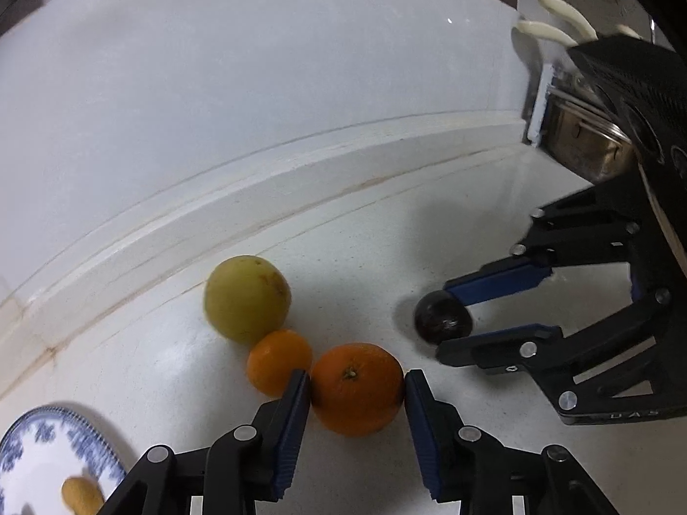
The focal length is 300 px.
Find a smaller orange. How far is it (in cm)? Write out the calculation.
Position in the image: (278, 360)
Edge pixels: (251, 384), (305, 339)
Size in pixels = √((305 - 251)² + (384 - 339)²) = 70 px
Real size ≈ 3.4 cm
Depth = focal length × real size / size in pixels = 300 × 3.4 / 70 = 14.6 cm
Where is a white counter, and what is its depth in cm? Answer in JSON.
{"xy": [360, 507], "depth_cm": 11.3}
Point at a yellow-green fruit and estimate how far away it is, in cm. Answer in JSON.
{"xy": [246, 297], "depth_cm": 14.1}
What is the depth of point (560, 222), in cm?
12.5
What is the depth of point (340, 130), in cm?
24.1
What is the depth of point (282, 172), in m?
0.222
